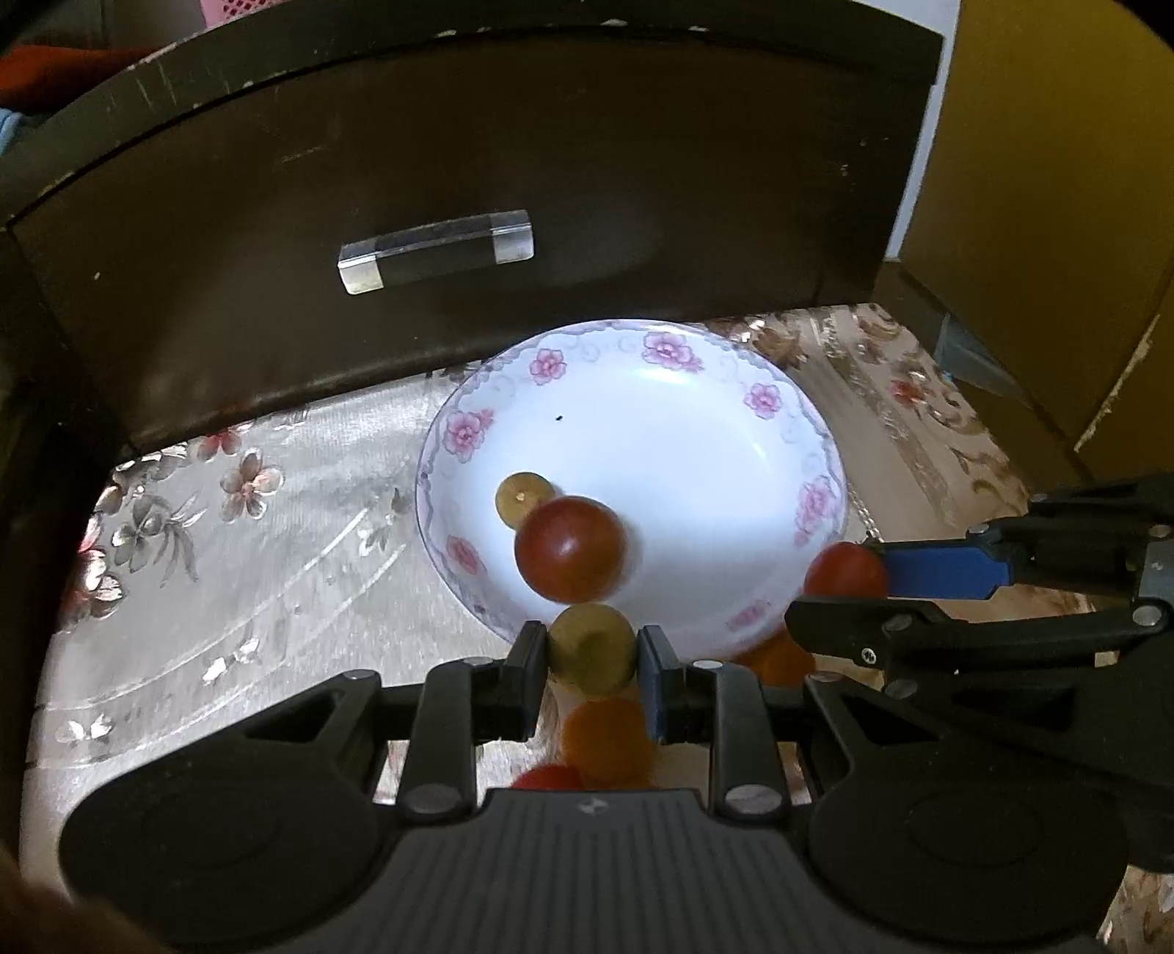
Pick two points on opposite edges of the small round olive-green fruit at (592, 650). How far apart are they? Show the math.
True size: about 2.5 cm
Edge pixels: (592, 603), (592, 697)
Apparent size = 697 - 603 = 94 px
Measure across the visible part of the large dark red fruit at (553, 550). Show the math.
True size: about 4.1 cm
Edge pixels: (514, 550), (625, 550)
Apparent size = 625 - 514 = 111 px
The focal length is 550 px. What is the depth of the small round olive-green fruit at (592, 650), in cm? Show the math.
Depth = focal length * true size / apparent size = 550 * 2.5 / 94 = 14.6 cm
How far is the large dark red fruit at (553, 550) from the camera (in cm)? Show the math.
Depth = focal length * true size / apparent size = 550 * 4.1 / 111 = 20.3 cm
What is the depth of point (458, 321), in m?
0.27
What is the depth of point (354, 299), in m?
0.24
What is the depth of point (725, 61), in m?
0.18
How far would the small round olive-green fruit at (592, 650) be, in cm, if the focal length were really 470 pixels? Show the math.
Depth = focal length * true size / apparent size = 470 * 2.5 / 94 = 12.5 cm
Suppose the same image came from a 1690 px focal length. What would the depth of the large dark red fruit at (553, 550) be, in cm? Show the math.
Depth = focal length * true size / apparent size = 1690 * 4.1 / 111 = 62.4 cm
